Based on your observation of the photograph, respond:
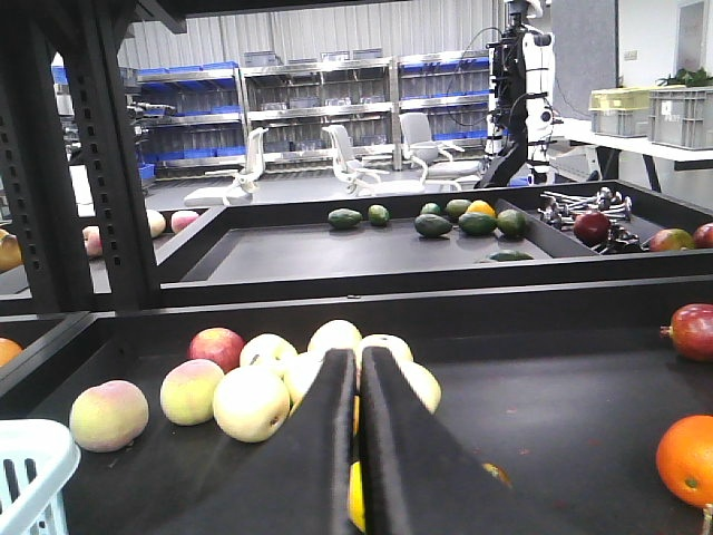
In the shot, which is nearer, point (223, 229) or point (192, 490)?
point (192, 490)

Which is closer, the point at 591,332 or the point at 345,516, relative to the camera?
the point at 345,516

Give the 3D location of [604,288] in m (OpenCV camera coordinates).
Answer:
(0.373, 0.057, 0.824)

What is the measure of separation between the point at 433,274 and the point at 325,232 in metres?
0.64

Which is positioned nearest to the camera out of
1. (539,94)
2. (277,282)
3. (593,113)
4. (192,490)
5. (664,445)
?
(664,445)

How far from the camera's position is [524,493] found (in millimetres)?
519

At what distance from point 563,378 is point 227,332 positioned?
449 mm

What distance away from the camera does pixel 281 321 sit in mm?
843

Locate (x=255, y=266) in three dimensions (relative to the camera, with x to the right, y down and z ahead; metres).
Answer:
(-0.221, 0.038, 1.249)

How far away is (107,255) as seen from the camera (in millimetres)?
854

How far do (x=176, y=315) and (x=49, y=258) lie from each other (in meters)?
0.23

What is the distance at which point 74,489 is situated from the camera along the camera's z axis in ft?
1.88

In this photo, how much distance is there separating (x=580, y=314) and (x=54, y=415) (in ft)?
2.42

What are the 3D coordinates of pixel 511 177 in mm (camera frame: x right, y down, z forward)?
(714, -326, 2486)

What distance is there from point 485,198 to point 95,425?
49.17 inches

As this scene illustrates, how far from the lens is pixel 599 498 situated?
0.51m

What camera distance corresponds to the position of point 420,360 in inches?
30.88

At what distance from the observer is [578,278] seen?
36.79 inches

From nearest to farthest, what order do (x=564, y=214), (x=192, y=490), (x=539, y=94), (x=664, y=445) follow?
(x=664, y=445), (x=192, y=490), (x=564, y=214), (x=539, y=94)

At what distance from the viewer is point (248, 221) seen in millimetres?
1634

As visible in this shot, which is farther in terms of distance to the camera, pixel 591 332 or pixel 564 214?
pixel 564 214

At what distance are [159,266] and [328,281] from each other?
365 millimetres

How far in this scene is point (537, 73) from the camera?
2.27m
